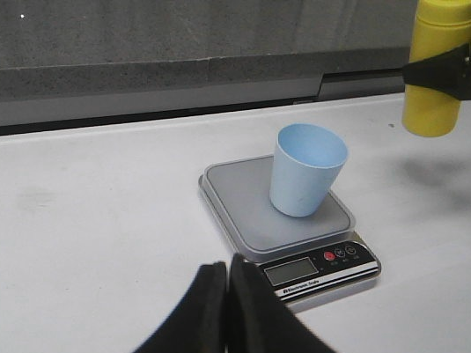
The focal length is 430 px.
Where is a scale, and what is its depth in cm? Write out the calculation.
Location: (315, 261)
Edge pixels: (229, 162), (350, 293)
Size in the image = sqrt((350 - 229)^2 + (293 - 162)^2) = 178 px
Actual size ≈ 20.7 cm
Distance = focal length * actual size / size in the image = 430 * 20.7 / 178 = 50.0 cm
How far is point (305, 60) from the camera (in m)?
0.674
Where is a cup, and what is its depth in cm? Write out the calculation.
Location: (311, 154)
Edge pixels: (297, 215), (317, 126)
Size in the image = sqrt((317 - 297)^2 + (215 - 126)^2) = 91 px
Actual size ≈ 9.9 cm
Distance = focal length * actual size / size in the image = 430 * 9.9 / 91 = 46.8 cm
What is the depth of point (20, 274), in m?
0.424
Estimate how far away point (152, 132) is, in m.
0.625
